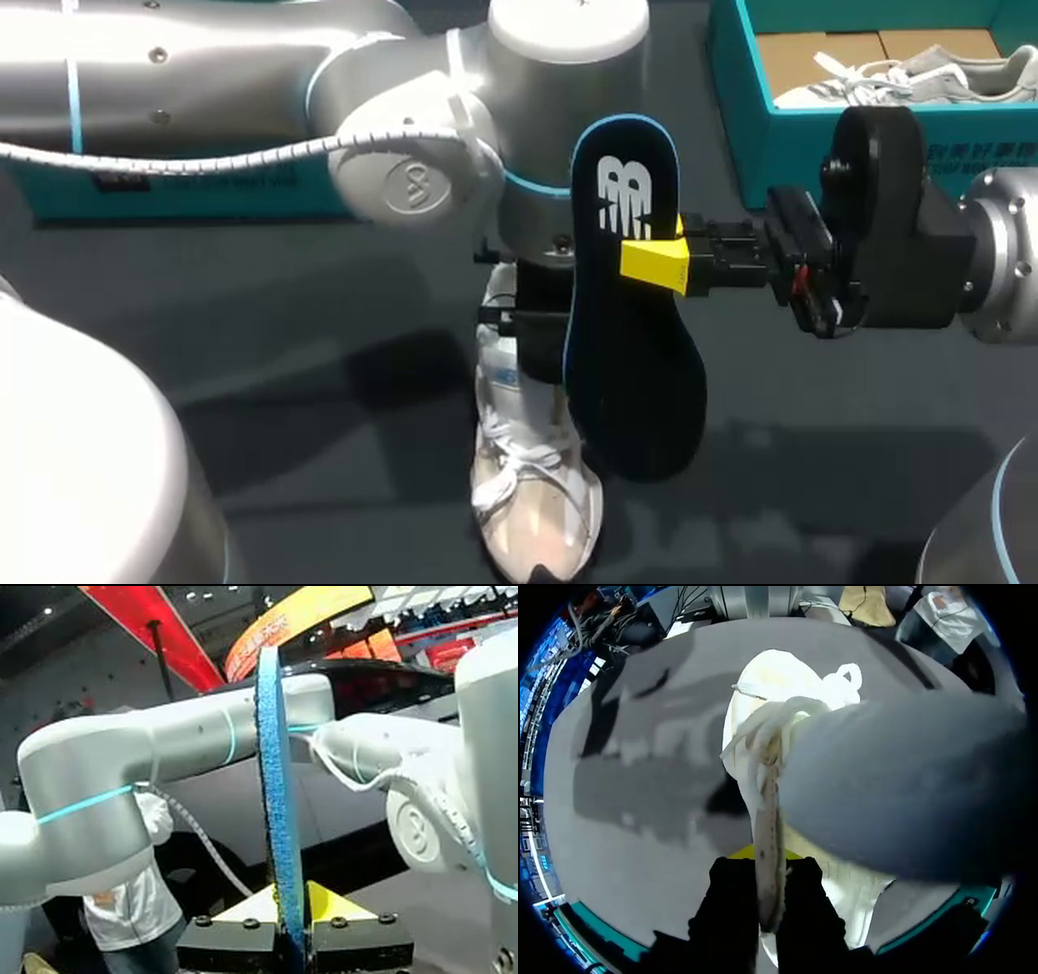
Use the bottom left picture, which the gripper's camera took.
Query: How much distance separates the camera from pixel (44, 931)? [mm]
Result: It's about 2761 mm away.
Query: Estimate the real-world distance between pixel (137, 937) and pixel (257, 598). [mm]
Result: Roughly 6734 mm in a straight line.
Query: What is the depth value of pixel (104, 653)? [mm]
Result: It's roughly 6419 mm from the lens.
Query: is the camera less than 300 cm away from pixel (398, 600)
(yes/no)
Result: No
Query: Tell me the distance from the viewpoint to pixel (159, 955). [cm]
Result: 118.8 cm from the camera.
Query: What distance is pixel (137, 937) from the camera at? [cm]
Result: About 114.4 cm.
